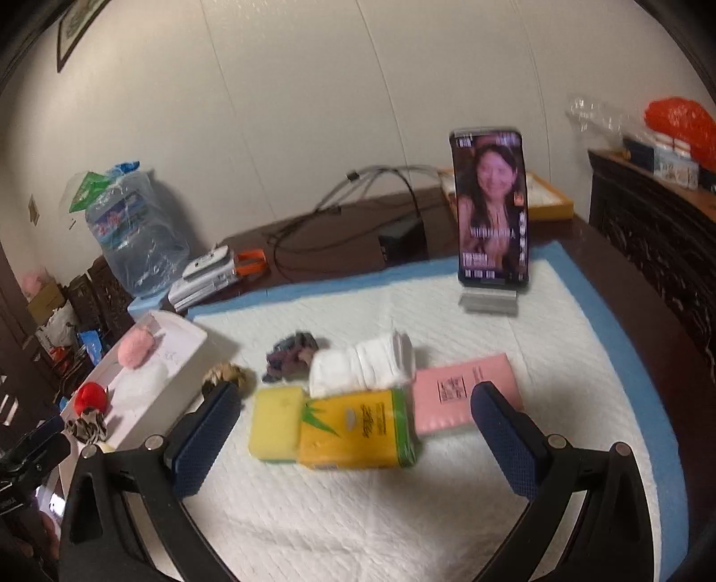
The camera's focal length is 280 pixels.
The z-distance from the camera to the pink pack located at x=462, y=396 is 159 millimetres.
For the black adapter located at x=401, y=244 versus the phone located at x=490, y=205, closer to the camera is the phone.
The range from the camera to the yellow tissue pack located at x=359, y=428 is 163 millimetres.
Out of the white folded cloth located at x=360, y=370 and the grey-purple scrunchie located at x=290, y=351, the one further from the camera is the grey-purple scrunchie.
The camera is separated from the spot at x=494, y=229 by 235 millimetres.
